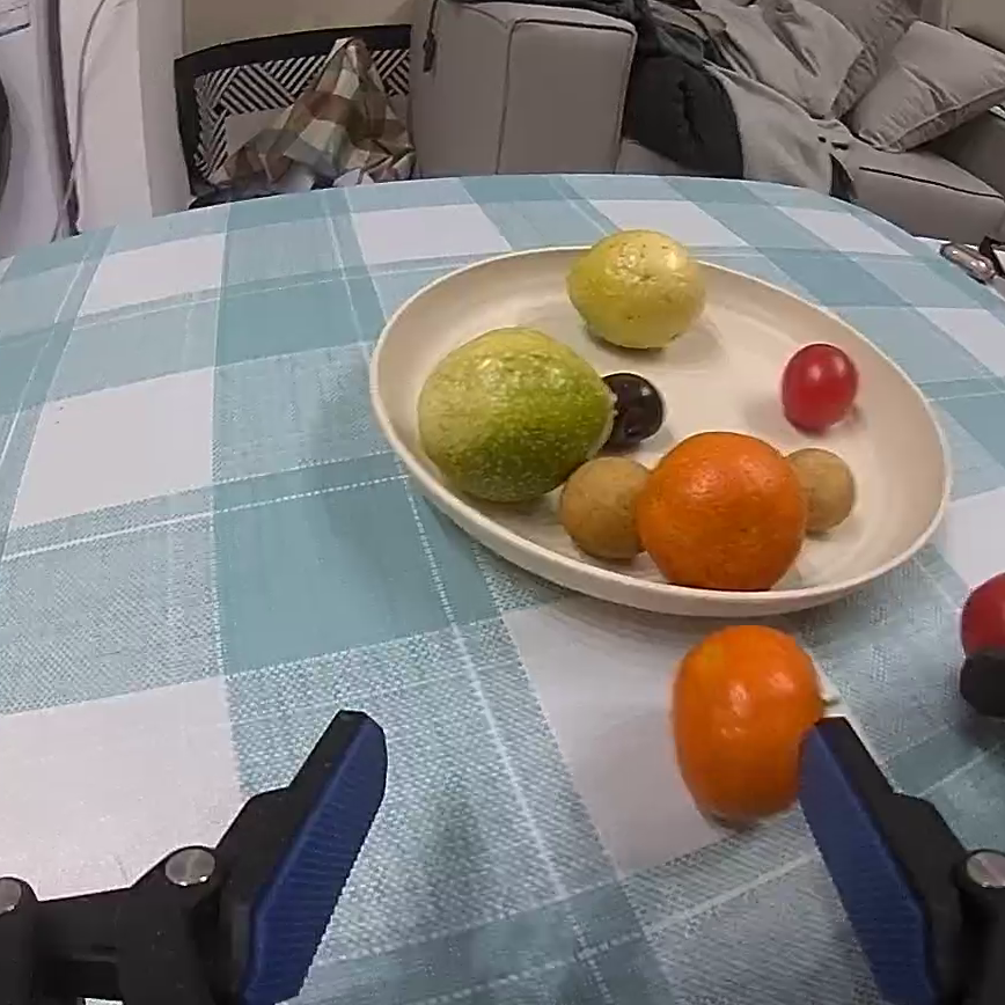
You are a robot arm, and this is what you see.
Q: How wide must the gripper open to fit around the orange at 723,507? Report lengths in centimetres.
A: My estimate is 3.9 cm.
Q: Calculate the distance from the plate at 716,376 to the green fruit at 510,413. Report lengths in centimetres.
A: Roughly 12.5 cm in a straight line.
